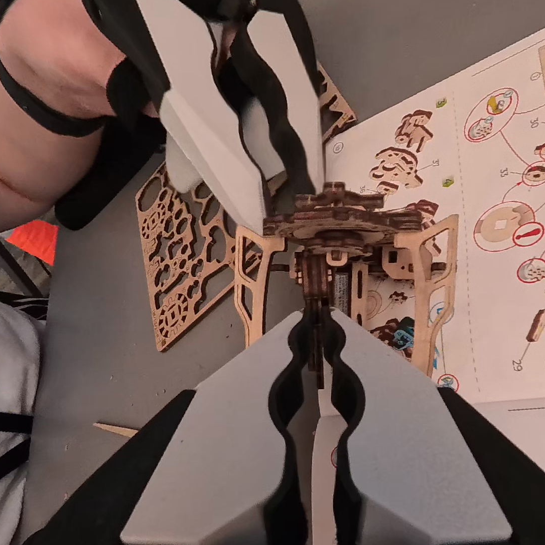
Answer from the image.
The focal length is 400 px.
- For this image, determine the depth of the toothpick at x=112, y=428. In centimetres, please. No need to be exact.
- Depth: 27 centimetres.
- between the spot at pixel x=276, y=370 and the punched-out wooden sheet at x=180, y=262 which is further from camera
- The punched-out wooden sheet at x=180, y=262, it's more distant.
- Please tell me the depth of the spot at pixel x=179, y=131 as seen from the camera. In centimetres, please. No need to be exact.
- 17 centimetres from the camera.
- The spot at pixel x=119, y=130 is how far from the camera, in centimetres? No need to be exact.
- Looks like 41 centimetres.
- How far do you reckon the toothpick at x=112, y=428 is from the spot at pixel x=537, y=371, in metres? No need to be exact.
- approx 0.25 metres
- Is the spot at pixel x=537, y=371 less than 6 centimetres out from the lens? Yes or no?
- no
